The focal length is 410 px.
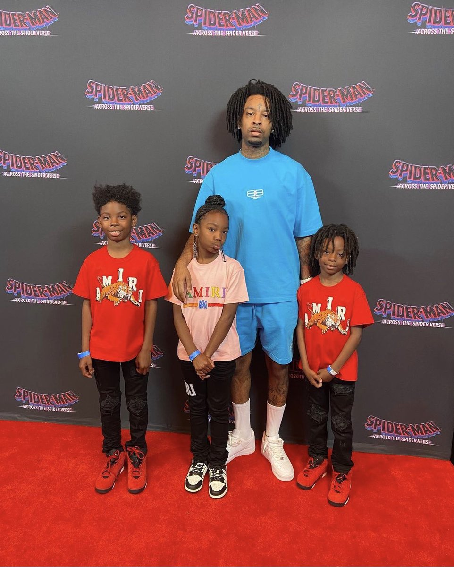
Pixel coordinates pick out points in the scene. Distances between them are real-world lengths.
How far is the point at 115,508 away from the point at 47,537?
30cm

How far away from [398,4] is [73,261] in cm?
227

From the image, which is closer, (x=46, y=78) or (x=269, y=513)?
(x=269, y=513)

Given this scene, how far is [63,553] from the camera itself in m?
1.71

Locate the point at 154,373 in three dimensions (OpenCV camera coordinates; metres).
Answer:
(-0.46, 0.57, 2.61)

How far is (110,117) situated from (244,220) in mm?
1023

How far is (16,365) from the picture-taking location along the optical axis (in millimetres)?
2717

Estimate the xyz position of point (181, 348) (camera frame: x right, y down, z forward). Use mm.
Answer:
(-224, 325, 2041)

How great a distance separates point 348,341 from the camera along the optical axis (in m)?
1.95

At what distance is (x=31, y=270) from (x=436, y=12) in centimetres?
267

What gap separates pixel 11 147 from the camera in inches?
96.8

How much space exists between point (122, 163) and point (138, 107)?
0.32 m

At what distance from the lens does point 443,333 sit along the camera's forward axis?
2.33 metres

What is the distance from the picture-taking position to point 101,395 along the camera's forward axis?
2.10 m

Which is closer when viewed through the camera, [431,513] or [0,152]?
[431,513]

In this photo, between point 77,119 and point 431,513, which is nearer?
point 431,513

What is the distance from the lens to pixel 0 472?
221 centimetres

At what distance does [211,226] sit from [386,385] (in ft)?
4.75

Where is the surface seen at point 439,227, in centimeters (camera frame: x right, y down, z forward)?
(116, -31, 224)

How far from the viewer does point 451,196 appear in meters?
2.21

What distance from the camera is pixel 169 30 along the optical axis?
224 centimetres
